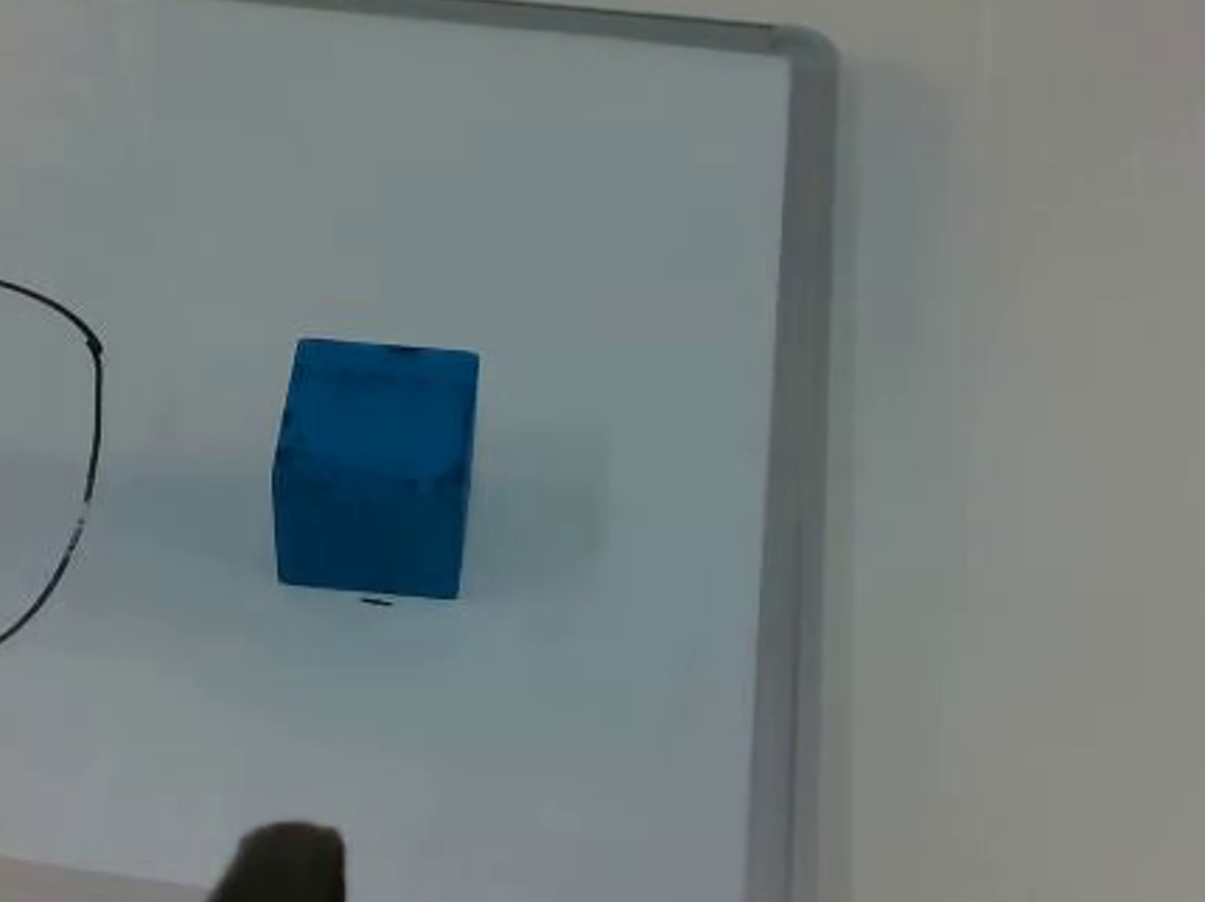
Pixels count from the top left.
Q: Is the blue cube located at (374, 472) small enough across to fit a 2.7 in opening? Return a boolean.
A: True
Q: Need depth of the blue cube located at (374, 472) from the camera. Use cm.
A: It's about 43.0 cm away.
